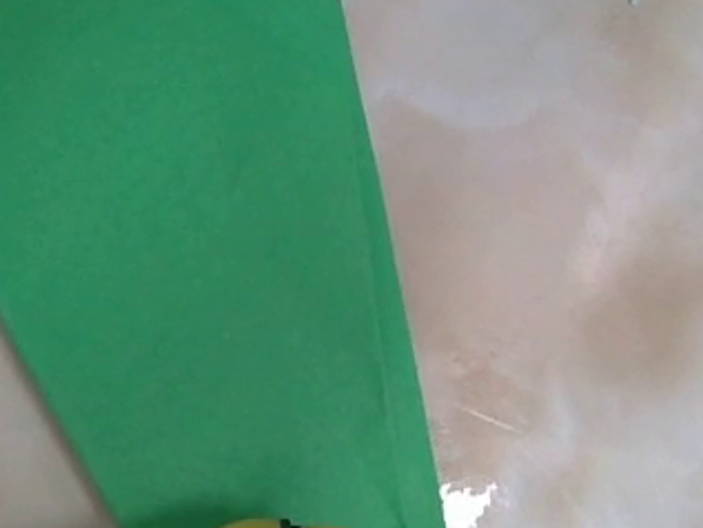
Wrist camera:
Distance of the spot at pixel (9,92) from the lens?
around 3.8 inches

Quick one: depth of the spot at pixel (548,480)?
around 4.4 inches

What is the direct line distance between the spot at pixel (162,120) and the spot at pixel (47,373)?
around 1.3 inches

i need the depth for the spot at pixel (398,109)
around 4.6 inches

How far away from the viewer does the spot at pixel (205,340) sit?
around 3.9 inches

